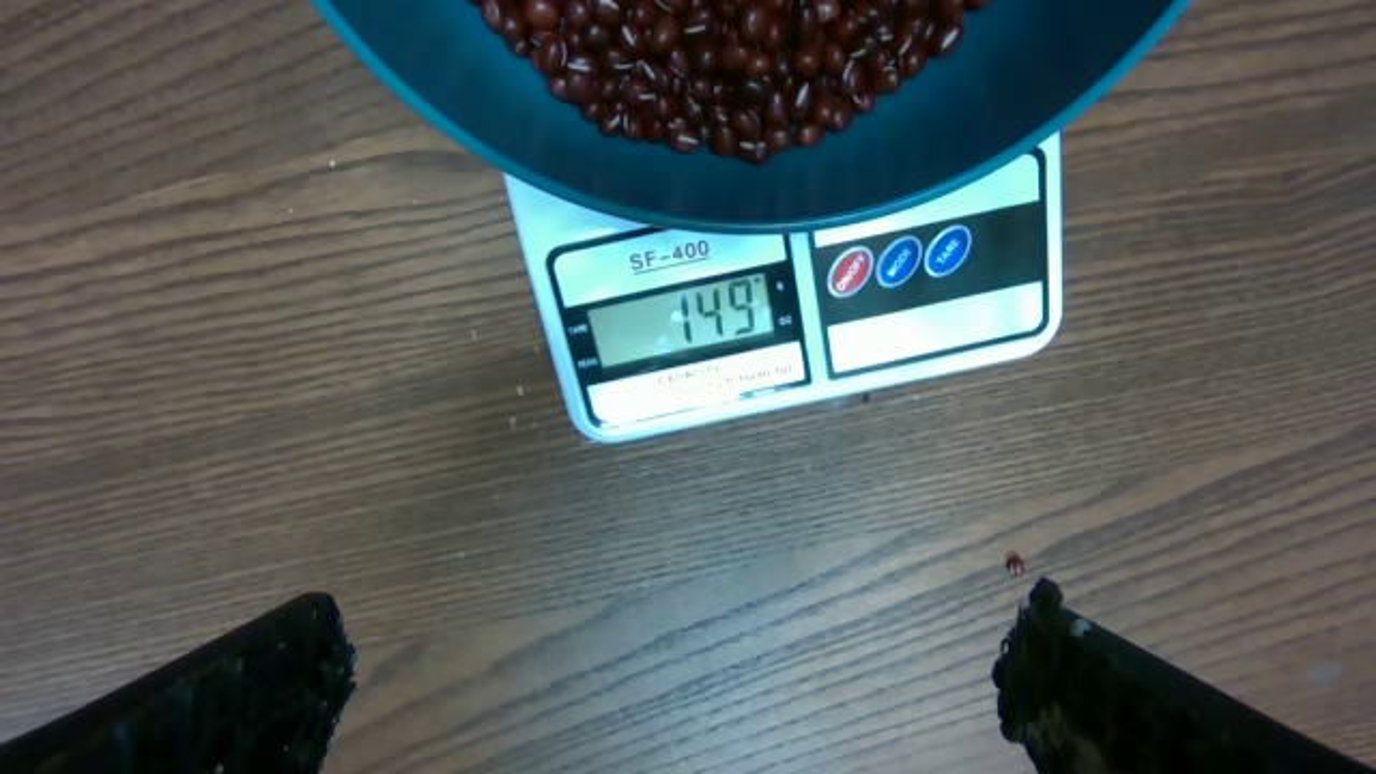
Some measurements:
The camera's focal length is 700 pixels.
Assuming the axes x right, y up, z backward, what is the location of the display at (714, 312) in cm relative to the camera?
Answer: [0.7, 2.2, -20.5]
